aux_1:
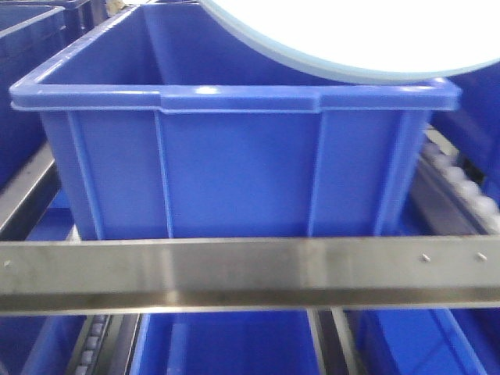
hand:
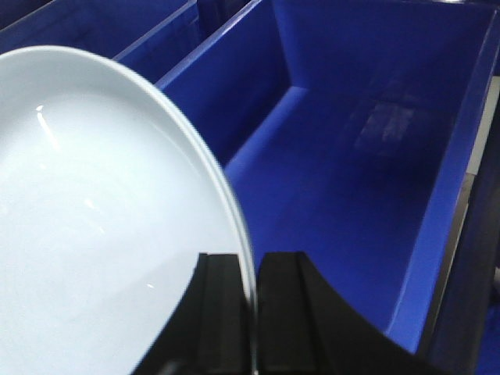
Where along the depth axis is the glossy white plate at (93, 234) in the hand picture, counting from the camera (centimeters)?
Roughly 15.5 centimeters.
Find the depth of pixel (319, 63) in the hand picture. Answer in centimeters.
Roughly 66.3 centimeters.
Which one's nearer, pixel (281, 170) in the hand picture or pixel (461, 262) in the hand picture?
Pixel (461, 262) in the hand picture.
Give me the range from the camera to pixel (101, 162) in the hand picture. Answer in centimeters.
Roughly 15.1 centimeters.
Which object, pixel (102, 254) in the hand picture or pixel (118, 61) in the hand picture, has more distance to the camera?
Pixel (118, 61) in the hand picture.
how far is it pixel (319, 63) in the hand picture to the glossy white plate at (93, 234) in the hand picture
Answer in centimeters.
Roughly 58.1 centimeters.
